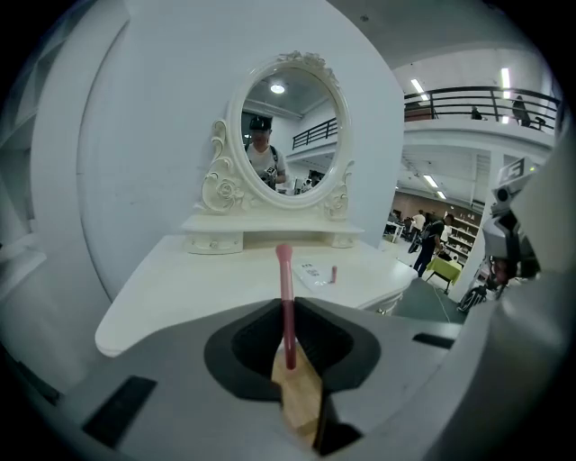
Q: I'm trying to tell which is farther from the camera, pixel x=236, y=281 or pixel x=208, y=173.
A: pixel x=208, y=173
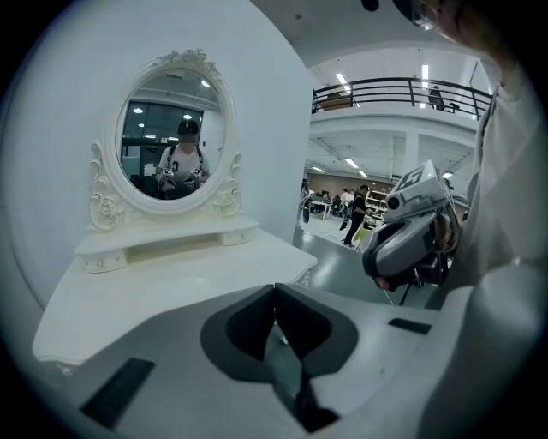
Q: I'm trying to tell which is farther from the camera, pixel x=354, y=154 or pixel x=336, y=171.
A: pixel x=336, y=171
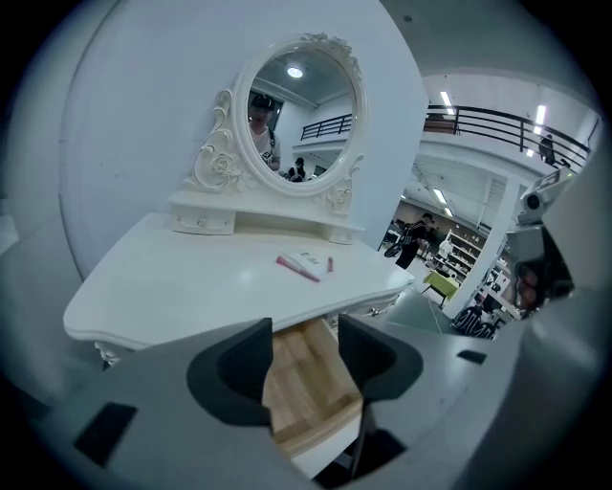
Q: I'm trying to tell which is farther from the camera, pixel x=246, y=214 or pixel x=419, y=319.
A: pixel x=419, y=319
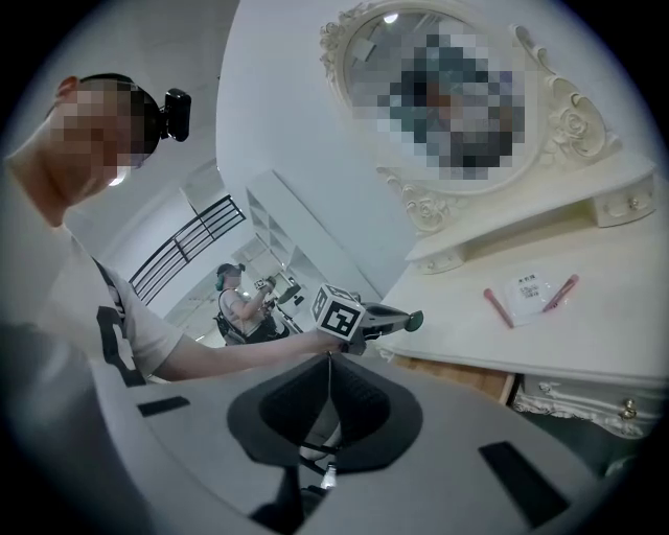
Q: I'm trying to tell which is farther from the camera, pixel x=230, y=255 or pixel x=325, y=205.
A: pixel x=230, y=255
